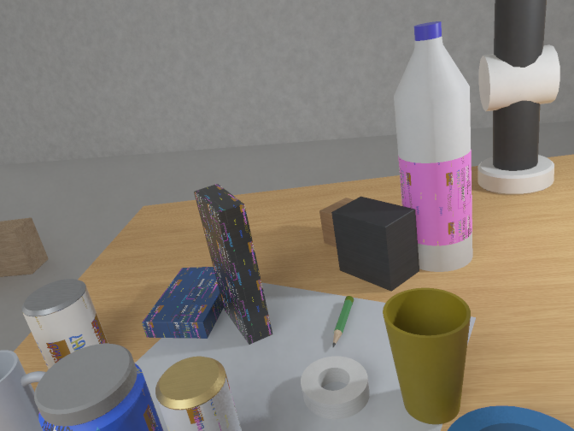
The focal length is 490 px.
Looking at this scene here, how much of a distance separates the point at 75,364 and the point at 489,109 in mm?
727

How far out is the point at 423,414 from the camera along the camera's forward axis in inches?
17.71

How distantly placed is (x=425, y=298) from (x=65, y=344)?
395 mm

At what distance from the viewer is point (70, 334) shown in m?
0.545

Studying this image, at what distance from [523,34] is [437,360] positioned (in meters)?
0.563

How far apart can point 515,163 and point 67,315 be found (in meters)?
0.725

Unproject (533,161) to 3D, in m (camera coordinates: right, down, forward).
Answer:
(0.408, -0.090, 0.846)

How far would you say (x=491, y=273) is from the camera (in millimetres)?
653

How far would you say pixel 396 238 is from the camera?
631 mm

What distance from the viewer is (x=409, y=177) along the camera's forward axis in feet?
2.097

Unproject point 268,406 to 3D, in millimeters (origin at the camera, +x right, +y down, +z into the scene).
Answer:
(-19, 194, 500)

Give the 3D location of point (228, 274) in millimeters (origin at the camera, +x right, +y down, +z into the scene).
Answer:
(-68, 68, 569)

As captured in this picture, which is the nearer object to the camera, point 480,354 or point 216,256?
point 480,354

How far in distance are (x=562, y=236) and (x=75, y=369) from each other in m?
0.647

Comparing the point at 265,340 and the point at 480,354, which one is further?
the point at 265,340

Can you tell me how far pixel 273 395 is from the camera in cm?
51.2

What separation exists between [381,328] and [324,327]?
6.8 centimetres

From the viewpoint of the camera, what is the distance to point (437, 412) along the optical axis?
0.444 meters

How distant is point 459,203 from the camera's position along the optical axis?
2.088ft

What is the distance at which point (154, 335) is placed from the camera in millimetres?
634
